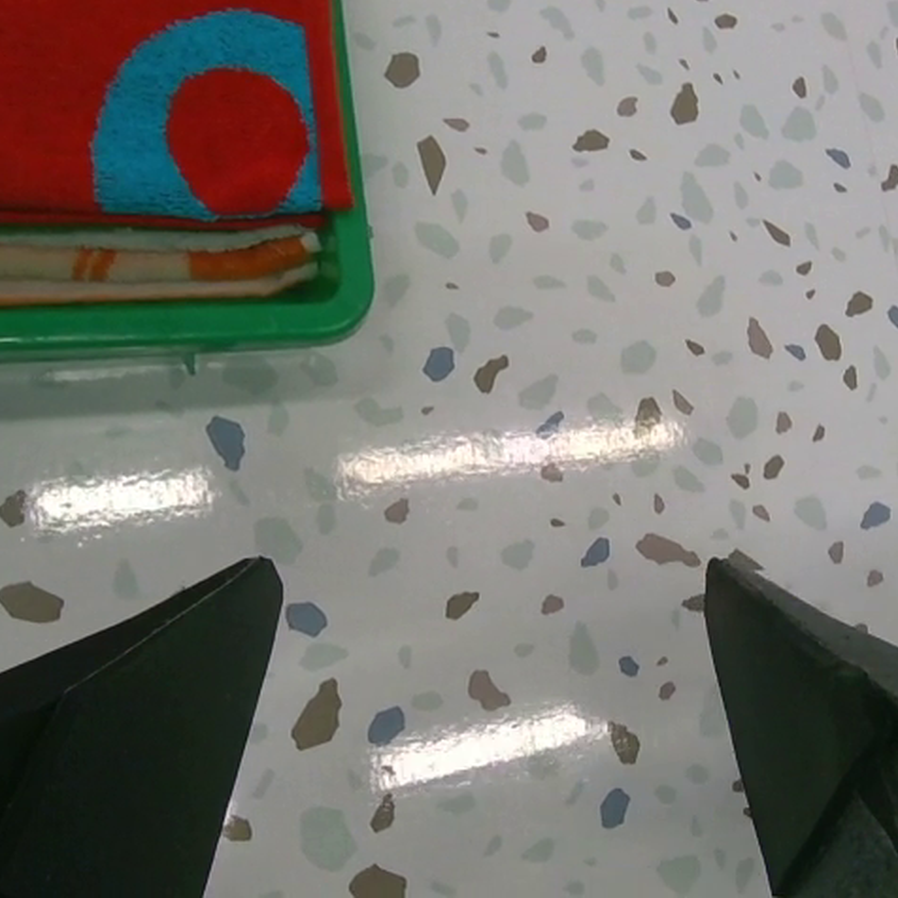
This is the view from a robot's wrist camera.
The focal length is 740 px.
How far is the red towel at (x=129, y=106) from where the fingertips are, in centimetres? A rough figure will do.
roughly 18 centimetres
